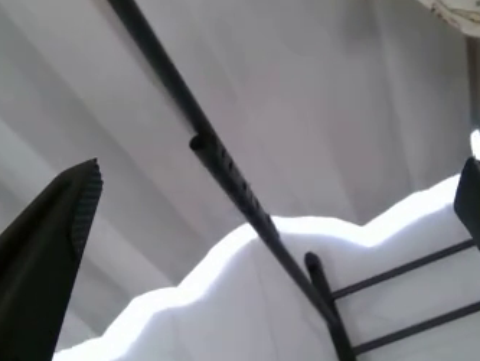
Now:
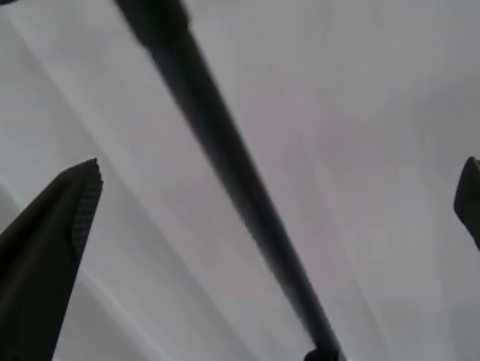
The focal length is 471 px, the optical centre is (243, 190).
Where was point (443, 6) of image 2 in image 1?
out of view
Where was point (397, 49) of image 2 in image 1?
out of view
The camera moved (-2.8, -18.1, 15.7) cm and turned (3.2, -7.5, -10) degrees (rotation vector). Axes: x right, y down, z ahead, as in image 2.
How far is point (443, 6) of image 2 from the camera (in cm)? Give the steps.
Same point in image 1: out of view, so can't triangulate
Estimated depth ≈ 49.5 cm
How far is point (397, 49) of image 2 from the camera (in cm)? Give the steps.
Same point in image 1: out of view, so can't triangulate
Estimated depth ≈ 53.5 cm
